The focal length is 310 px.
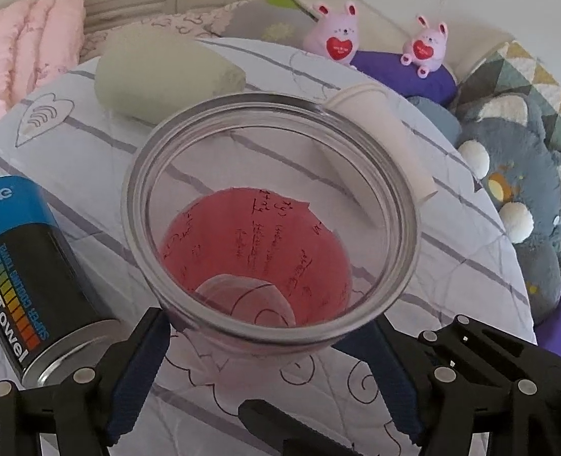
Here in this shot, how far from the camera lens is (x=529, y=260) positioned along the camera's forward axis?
20.30 inches

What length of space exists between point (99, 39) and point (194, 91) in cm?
125.2

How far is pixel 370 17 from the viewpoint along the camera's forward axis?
1.077 meters

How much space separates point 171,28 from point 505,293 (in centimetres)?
135.9

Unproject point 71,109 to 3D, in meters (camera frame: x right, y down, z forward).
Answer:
(-0.185, -0.108, 0.219)

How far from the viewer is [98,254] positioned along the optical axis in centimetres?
17.0

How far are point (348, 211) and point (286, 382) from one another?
0.128m

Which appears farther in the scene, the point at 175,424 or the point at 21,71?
the point at 21,71

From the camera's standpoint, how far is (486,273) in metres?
0.227

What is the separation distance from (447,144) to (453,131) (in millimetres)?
438

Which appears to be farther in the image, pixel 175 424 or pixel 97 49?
pixel 97 49

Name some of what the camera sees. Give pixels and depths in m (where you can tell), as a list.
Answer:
- striped cloth (446, 261): 0.224 m
- clear plastic cup (269, 220)

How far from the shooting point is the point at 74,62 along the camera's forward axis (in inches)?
25.31

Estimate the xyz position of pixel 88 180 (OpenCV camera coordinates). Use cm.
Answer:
(-13.7, -3.5, 19.2)

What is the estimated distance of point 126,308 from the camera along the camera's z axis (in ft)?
0.523

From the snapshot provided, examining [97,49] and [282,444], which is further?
[97,49]

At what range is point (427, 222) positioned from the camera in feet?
0.785

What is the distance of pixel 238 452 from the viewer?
5.26 inches
